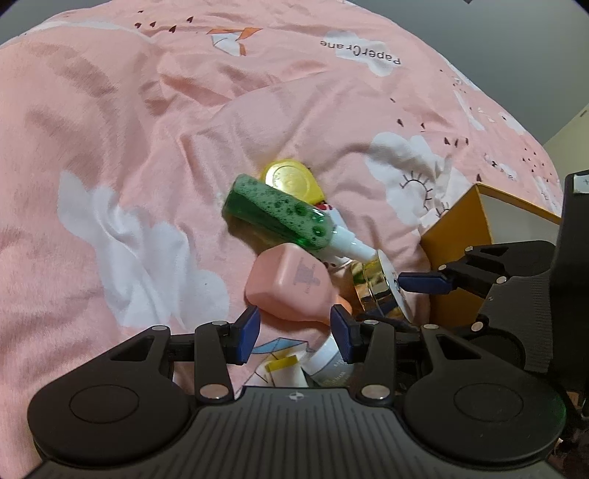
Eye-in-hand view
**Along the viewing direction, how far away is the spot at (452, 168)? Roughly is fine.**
35 cm.

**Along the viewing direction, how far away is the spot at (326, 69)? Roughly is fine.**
33 cm.

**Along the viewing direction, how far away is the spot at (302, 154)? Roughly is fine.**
26 cm.

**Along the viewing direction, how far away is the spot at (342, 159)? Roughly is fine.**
27 cm.

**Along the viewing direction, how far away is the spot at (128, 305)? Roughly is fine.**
12 cm.

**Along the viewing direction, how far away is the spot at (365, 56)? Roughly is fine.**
45 cm.

